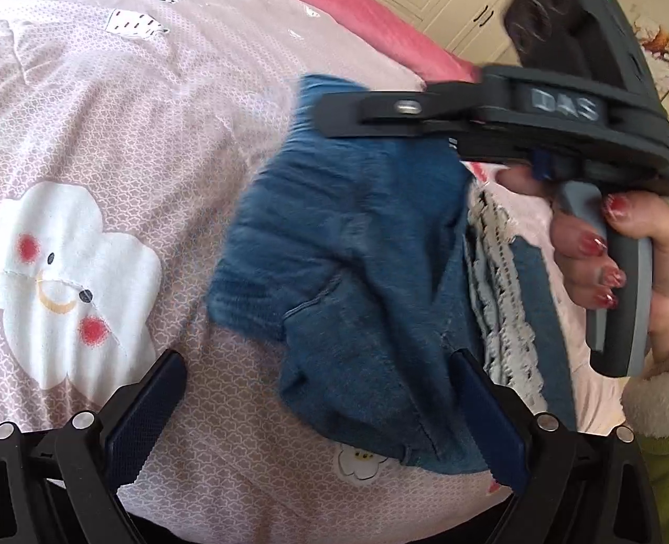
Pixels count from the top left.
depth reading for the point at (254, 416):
0.111 m
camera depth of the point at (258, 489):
0.100 m
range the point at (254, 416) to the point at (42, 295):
0.092 m
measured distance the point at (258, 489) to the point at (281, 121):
0.232 m
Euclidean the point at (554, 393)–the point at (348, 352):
0.223 m
